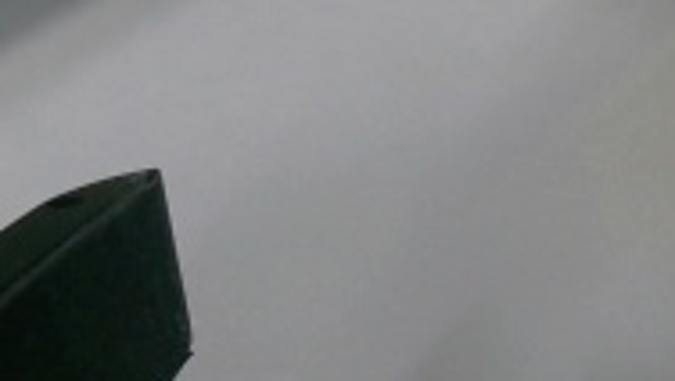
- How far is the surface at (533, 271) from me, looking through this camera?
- I'd estimate 14.0 cm.
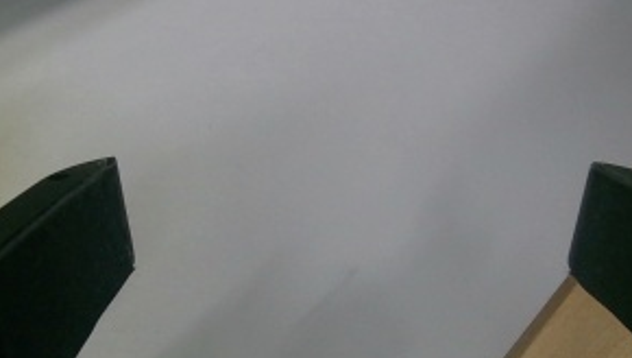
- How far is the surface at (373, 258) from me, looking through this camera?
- I'd estimate 14.1 cm.
